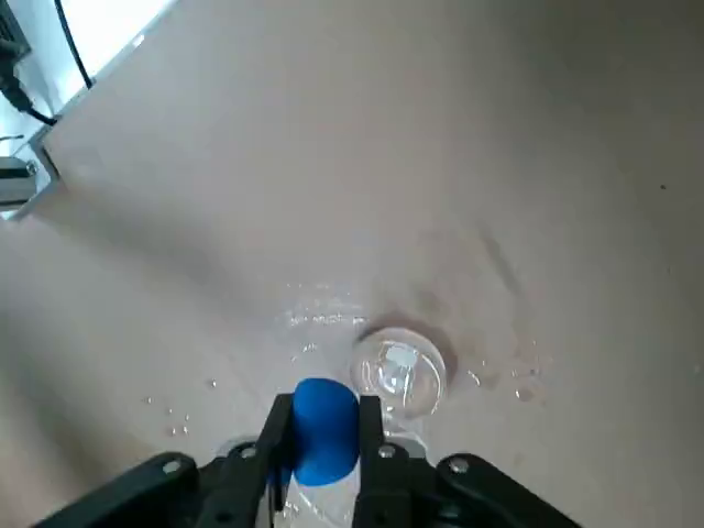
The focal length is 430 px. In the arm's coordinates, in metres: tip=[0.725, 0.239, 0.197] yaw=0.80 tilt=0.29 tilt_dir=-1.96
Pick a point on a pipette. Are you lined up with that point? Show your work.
Pipette: at (322, 432)
Going straight down, the gripper lands at: (330, 415)
Offset right in the image ≈ 0.005 m
Offset up in the image ≈ 0.009 m, ignoring height (the point only appears below the landing spot because of the viewpoint)
Image right, in the arm's axes = (cos(yaw), sin(yaw)) = (cos(0.80), sin(0.80)) = (0.697, 0.717)
Image up, in the arm's axes = (-sin(yaw), cos(yaw)) = (-0.717, 0.697)
Move = offset right * image right + offset up * image up = 0.005 * (0.697, 0.717) + 0.009 * (-0.717, 0.697) = (-0.003, 0.010) m
Target = tip + move = (0.725, 0.239) + (-0.003, 0.010) = (0.722, 0.249) m
Length of the move = sqrt((-0.003)^2 + 0.010^2) = 0.010 m
Lined up (within 0.02 m)? 0.010 < 0.02, so yes
